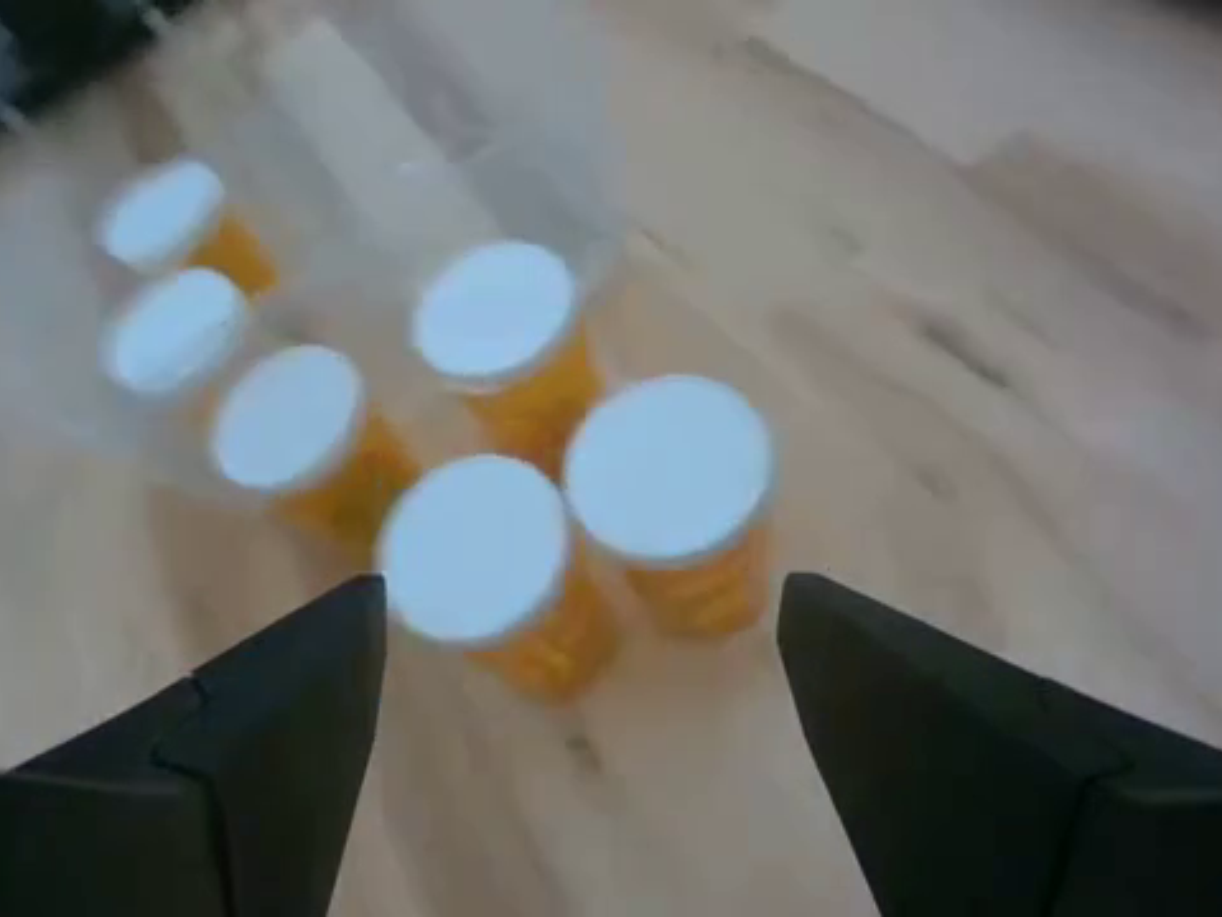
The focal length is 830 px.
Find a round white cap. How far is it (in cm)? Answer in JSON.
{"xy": [495, 314], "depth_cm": 21.7}
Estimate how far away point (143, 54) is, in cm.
50.1
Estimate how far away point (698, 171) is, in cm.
30.9
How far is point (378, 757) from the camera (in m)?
0.239
